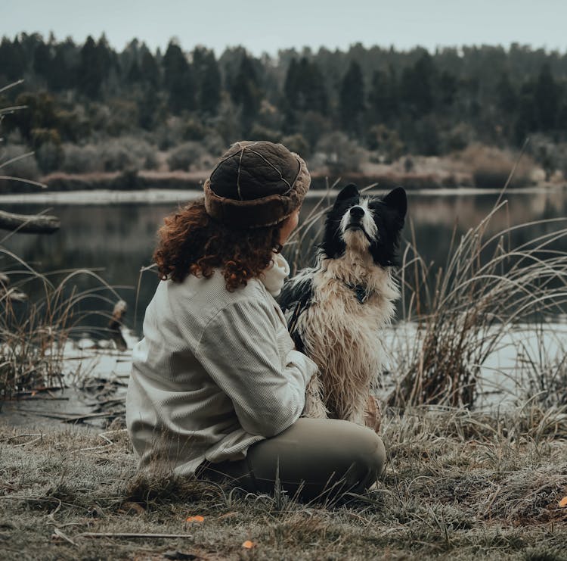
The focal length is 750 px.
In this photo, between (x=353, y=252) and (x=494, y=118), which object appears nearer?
(x=353, y=252)

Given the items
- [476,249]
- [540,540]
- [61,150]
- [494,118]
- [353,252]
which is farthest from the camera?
[494,118]

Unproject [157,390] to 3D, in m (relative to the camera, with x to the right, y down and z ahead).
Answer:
(-0.44, 0.38, 2.58)

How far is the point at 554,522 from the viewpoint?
8.70ft

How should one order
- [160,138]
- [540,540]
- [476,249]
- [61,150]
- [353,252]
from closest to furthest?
1. [540,540]
2. [353,252]
3. [476,249]
4. [61,150]
5. [160,138]

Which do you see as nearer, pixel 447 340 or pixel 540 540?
pixel 540 540

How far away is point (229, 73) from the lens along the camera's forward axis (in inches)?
2235

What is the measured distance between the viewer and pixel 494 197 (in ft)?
109

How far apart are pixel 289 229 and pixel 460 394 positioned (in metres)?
2.82

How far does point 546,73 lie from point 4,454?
58.6 meters

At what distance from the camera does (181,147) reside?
121 feet

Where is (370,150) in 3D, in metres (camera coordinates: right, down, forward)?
(5.13, -7.64, 43.81)

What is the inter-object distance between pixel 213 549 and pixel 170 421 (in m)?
0.51

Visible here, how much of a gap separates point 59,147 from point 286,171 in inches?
1216

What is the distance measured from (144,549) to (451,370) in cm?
340

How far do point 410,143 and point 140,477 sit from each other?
46460mm

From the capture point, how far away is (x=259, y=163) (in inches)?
99.2

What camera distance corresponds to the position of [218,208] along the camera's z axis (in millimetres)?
2508

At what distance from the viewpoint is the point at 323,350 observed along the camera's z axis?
3.30 metres

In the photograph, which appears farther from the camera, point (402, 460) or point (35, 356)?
point (35, 356)

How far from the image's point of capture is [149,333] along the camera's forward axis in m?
2.62

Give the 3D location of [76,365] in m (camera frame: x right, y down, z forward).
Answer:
(-1.81, 0.74, 6.51)

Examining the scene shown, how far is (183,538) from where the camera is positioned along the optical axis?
225 centimetres
